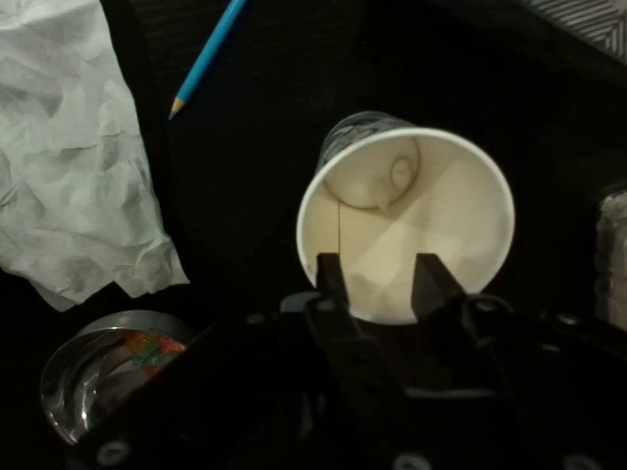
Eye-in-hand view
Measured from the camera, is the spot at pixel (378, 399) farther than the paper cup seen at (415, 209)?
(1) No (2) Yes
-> 1
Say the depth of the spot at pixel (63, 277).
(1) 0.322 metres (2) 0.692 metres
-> 1
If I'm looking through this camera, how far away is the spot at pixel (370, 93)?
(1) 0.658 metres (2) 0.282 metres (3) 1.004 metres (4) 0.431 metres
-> 2
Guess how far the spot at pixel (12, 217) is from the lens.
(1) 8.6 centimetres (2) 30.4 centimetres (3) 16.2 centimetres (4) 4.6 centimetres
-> 2
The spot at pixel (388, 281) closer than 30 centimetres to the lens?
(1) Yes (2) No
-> 1
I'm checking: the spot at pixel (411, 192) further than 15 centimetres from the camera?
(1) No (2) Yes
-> 2
